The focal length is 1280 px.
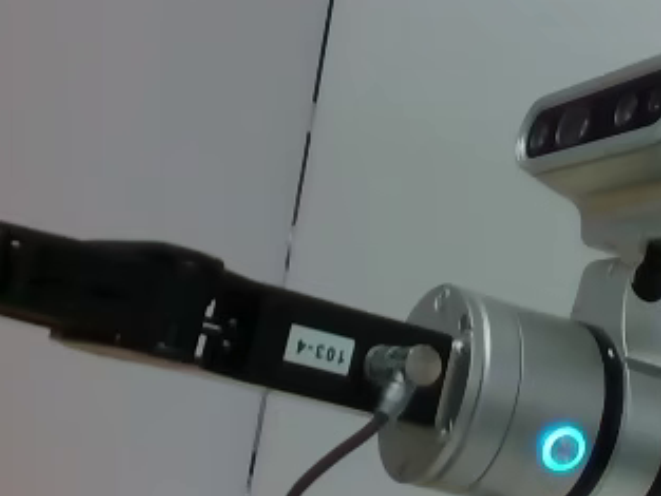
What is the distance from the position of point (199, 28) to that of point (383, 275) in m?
0.21

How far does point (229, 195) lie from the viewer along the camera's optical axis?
0.83m

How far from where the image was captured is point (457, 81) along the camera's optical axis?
0.89 m

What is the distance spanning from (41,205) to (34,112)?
0.05 metres

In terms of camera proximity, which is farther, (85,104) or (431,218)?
(431,218)

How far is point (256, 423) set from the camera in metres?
0.90

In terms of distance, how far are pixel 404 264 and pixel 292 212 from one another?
0.09 metres

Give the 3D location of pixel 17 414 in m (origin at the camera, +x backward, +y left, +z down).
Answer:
(-0.670, 0.157, 0.085)

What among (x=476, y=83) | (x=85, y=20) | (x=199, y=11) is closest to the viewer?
(x=85, y=20)

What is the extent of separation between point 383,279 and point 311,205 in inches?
3.02

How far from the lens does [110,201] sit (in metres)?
0.72

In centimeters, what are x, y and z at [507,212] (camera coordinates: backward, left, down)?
(-86.0, -11.9, -2.4)

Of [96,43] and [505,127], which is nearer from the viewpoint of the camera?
[96,43]

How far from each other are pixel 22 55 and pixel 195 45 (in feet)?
0.50

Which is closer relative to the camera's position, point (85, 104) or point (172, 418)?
point (85, 104)

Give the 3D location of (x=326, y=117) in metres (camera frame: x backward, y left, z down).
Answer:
(-0.919, 0.003, -0.093)

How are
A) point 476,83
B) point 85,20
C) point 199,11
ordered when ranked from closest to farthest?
point 85,20 < point 199,11 < point 476,83

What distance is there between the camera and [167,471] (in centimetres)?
80.6

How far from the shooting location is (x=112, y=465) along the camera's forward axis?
0.75 metres

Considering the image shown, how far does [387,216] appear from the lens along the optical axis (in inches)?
35.14

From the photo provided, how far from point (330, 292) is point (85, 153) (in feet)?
0.83

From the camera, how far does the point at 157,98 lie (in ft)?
2.47

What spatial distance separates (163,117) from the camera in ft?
2.49
